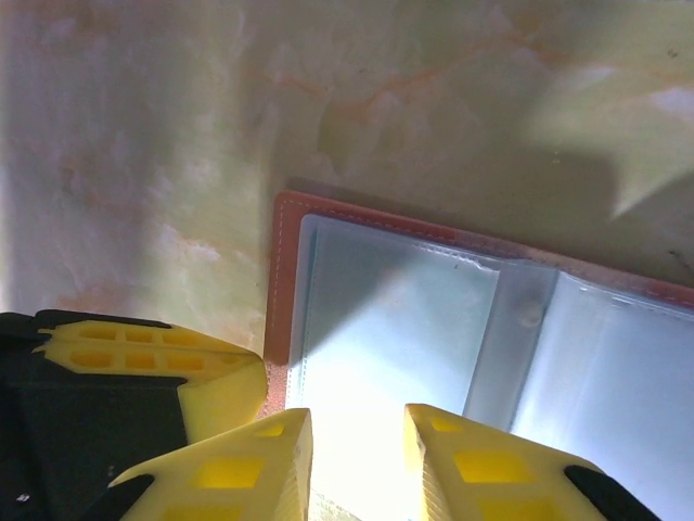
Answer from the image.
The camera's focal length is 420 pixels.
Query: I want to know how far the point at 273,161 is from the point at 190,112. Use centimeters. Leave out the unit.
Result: 4.3
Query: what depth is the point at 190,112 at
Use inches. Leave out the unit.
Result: 6.1
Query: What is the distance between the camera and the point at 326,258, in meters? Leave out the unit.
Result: 0.135
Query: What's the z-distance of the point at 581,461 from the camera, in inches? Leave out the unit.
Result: 2.6
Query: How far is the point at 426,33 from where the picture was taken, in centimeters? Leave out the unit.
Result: 10.6
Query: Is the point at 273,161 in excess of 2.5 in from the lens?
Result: yes
